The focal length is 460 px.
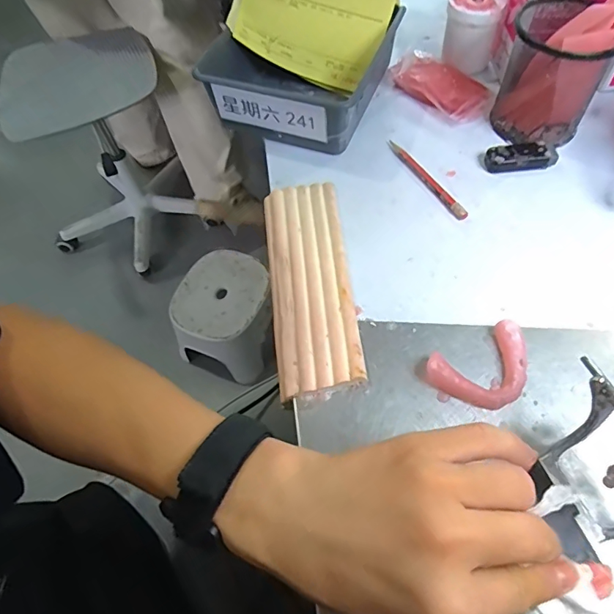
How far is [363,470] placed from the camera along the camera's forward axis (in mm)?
208

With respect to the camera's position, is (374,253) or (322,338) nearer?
(322,338)

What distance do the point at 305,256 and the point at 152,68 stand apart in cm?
102.6

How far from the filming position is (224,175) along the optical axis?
1.27m

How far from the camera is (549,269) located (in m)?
0.35

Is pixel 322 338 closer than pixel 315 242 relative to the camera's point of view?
Yes

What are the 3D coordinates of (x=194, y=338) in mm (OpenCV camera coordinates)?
(-265, 74, 1093)

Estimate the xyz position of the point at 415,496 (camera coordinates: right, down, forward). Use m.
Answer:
(0.043, 0.075, 0.184)

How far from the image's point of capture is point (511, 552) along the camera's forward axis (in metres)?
0.18

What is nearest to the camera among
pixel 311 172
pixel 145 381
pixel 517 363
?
pixel 145 381

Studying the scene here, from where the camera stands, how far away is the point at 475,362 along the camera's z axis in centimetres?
31.6

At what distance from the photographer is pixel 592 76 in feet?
1.21

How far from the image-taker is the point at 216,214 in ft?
4.38

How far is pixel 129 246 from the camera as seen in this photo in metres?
1.49

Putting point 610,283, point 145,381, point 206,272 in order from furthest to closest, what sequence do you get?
point 206,272 > point 610,283 > point 145,381

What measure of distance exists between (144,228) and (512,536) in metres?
1.42

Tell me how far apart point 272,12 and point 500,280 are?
0.35 m

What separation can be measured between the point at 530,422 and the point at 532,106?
29.4cm

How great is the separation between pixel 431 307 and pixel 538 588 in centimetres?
19.0

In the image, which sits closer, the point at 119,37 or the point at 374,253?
the point at 374,253

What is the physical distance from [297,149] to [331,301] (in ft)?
0.57

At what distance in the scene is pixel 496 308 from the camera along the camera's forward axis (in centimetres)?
33.9

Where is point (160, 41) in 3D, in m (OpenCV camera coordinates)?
(-0.349, -0.630, 1.070)
